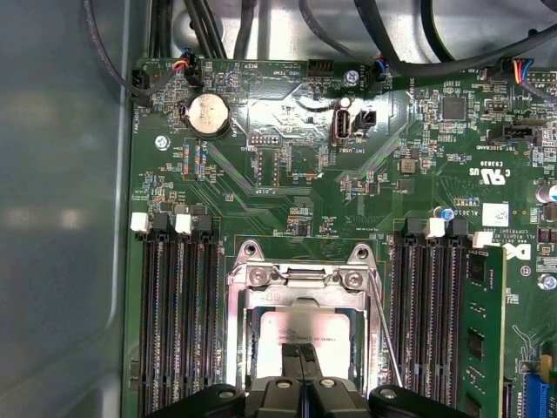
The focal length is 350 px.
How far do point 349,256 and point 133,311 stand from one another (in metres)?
0.111

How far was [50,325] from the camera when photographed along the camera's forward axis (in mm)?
122

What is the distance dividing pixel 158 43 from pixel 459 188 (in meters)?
0.179

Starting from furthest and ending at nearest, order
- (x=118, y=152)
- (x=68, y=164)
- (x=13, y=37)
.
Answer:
(x=118, y=152), (x=68, y=164), (x=13, y=37)

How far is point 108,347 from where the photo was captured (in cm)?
16.3

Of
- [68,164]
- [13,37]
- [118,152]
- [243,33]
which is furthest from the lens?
[243,33]

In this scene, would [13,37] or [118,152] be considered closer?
[13,37]

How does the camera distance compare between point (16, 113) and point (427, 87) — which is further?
point (427, 87)

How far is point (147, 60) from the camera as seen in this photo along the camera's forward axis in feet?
0.575

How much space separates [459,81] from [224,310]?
6.50 inches

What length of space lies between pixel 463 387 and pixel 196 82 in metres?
0.197

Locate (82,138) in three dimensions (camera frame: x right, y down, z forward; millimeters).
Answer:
(-79, -30, 137)

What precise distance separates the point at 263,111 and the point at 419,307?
4.90 inches

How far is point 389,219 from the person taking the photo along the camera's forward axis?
0.172 m

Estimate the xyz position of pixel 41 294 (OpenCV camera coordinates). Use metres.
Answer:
(-0.082, 0.028, 0.117)

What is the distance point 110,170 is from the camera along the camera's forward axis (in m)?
0.161

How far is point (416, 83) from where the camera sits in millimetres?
173

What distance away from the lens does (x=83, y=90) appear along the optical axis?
0.138m

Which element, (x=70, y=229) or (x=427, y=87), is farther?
(x=427, y=87)

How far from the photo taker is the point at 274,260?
171 mm

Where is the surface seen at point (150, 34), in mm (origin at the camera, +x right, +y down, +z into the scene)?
(-72, -100, 190)

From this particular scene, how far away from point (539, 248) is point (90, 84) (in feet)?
0.731

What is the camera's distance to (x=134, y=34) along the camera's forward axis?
17.6 cm
